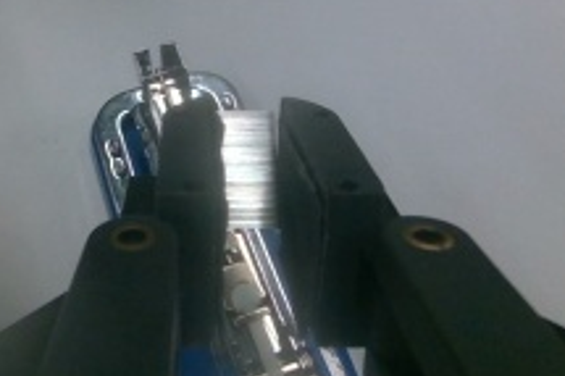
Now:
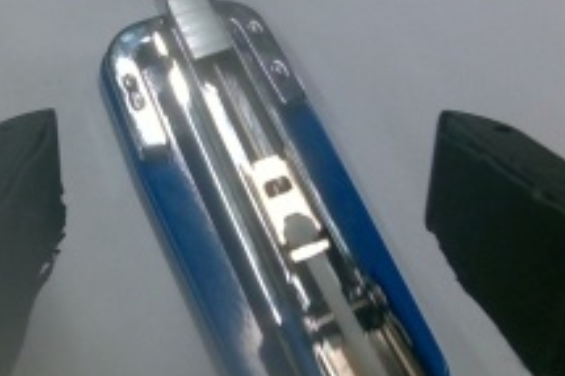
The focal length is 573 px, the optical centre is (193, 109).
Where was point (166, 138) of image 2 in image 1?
hidden
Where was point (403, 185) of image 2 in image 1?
hidden
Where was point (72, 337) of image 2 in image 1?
out of view
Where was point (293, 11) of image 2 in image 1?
[269, 77]
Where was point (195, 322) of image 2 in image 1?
hidden
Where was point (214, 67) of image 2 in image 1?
hidden
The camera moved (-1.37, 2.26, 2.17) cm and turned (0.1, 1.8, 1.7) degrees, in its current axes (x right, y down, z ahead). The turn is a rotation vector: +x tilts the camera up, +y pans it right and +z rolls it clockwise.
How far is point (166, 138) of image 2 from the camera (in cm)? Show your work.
In image 1: hidden, so can't triangulate
Depth ≈ 16.3 cm
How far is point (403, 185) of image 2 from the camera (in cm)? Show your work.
In image 1: hidden, so can't triangulate
Depth ≈ 17.0 cm
